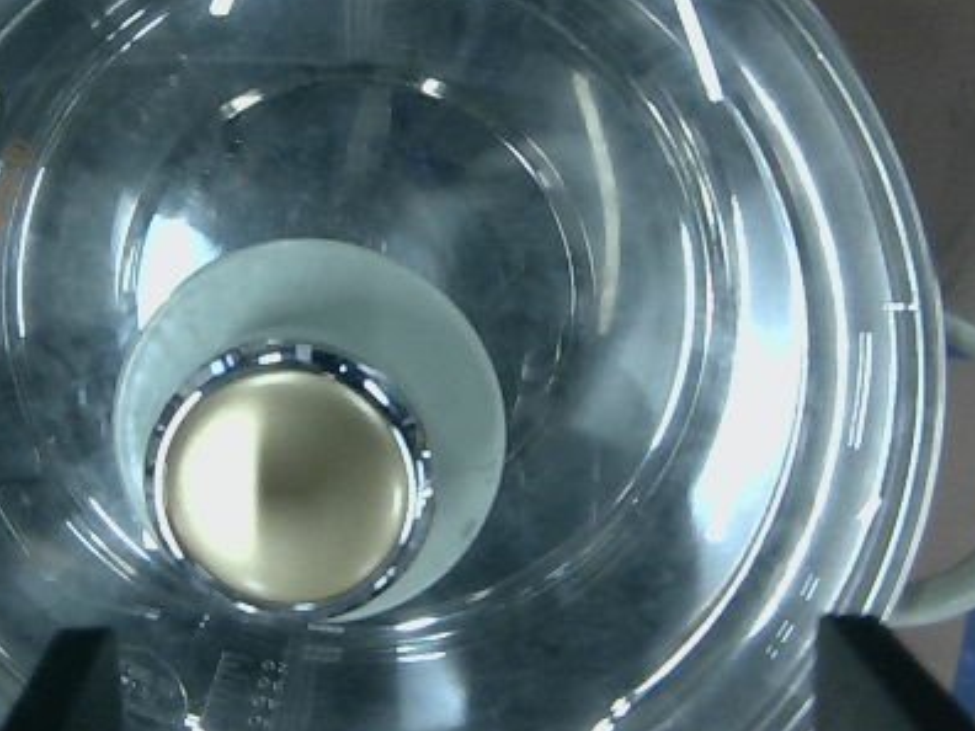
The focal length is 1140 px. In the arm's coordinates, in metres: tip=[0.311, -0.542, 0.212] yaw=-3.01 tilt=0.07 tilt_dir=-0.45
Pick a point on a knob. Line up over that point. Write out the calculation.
Knob: pixel (291, 493)
Where the gripper would land: (456, 571)
Offset right in the picture ~ -0.025 m
Offset up in the picture ~ 0.018 m
Picture right, in the arm's axes = (cos(yaw), sin(yaw)) = (cos(-3.01), sin(-3.01)) = (-0.991, -0.131)
Picture up, in the arm's axes = (-sin(yaw), cos(yaw)) = (0.131, -0.991)
Move = offset right * picture right + offset up * picture up = -0.025 * (-0.991, -0.131) + 0.018 * (0.131, -0.991) = (0.027, -0.015) m
Target = tip + move = (0.311, -0.542) + (0.027, -0.015) = (0.338, -0.557) m
Distance to move = sqrt(0.027**2 + (-0.015)**2) = 0.031 m
Lined up before the move (within 0.02 m)? 0.031 >= 0.02, so no
